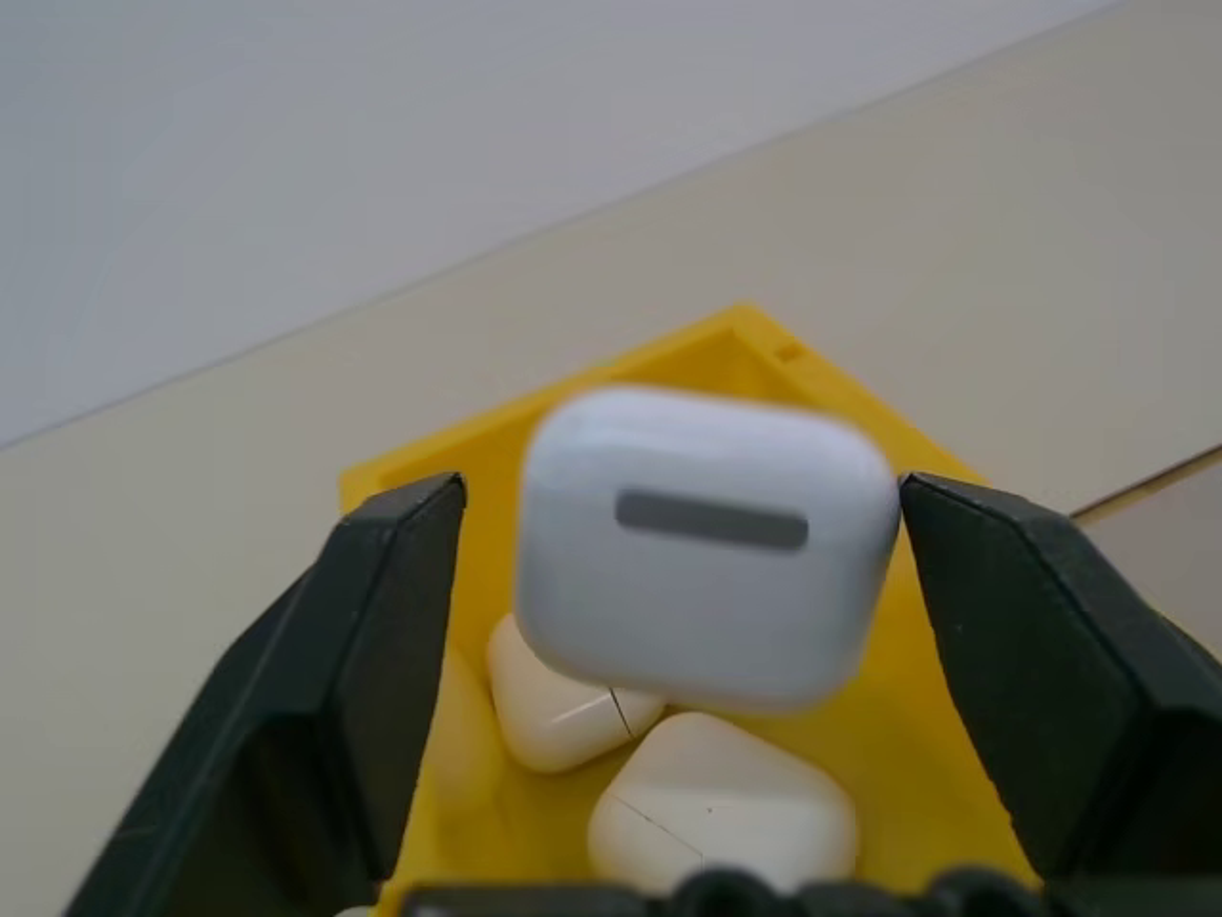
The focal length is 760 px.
Judging by the image, how wide do you think the white case is? Answer: 4.6 cm
